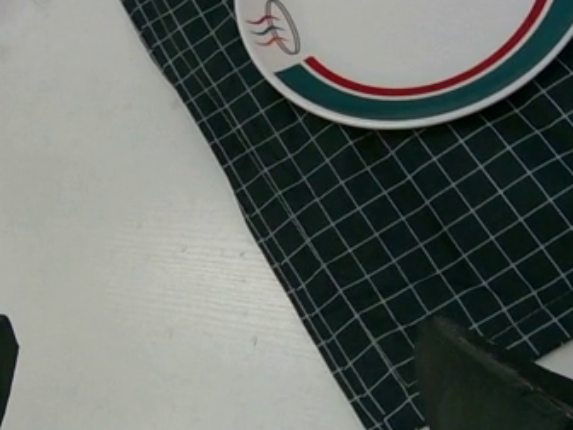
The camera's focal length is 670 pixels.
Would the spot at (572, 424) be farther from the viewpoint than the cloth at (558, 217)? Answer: No
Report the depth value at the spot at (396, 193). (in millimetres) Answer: 376 mm
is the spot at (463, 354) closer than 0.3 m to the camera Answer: Yes
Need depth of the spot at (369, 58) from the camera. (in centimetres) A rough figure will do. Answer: 40 cm
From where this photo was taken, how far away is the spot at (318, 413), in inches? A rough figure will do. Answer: 14 in
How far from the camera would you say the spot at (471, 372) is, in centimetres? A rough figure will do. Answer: 12 cm
